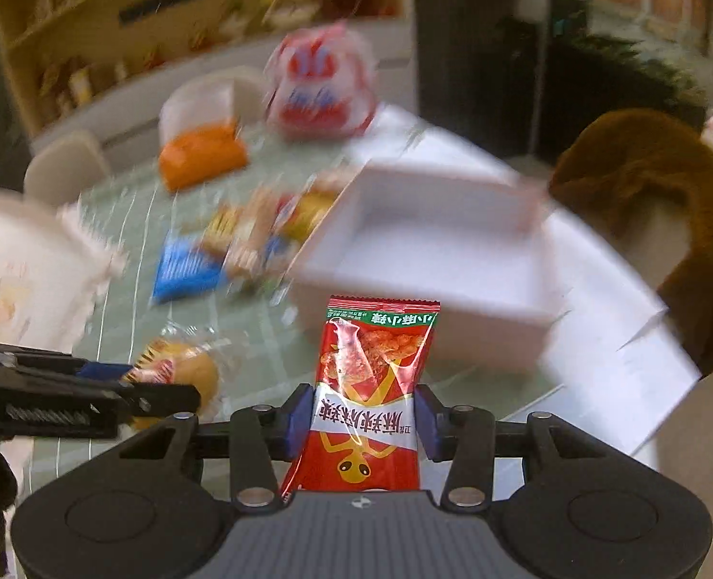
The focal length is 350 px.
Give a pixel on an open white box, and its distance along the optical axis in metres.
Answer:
(433, 252), 0.366 metres

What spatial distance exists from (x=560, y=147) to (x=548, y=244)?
2.159 m

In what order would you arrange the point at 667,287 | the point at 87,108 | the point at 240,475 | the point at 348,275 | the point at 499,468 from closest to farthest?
the point at 240,475
the point at 499,468
the point at 348,275
the point at 667,287
the point at 87,108

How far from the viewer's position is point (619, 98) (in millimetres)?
1289

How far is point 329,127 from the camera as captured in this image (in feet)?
1.896

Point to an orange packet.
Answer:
(201, 156)

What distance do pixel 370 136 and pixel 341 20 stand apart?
1.109 metres

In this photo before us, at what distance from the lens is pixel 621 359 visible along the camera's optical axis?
0.251 metres

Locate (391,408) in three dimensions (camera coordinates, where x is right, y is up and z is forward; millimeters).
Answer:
(14, -46, 132)

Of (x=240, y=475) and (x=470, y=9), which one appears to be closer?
(x=240, y=475)

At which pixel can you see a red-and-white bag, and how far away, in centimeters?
(321,94), 54.2 centimeters

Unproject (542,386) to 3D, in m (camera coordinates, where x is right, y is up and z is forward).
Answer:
(0.146, -0.074, 0.248)

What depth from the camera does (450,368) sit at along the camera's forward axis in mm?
268

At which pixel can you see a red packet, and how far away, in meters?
(371, 391), 0.137 meters

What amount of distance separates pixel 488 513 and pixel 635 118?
764mm

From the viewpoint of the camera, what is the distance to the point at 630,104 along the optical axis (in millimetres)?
1238

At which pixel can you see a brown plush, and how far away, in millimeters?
(644, 185), 465 millimeters

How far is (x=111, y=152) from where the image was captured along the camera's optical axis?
3.611 ft

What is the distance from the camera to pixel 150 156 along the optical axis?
1184 millimetres

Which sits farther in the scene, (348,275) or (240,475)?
(348,275)

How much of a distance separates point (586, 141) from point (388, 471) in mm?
744

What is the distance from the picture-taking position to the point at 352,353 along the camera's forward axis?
0.486 feet

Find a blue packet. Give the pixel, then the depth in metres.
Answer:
(184, 272), 0.362 metres
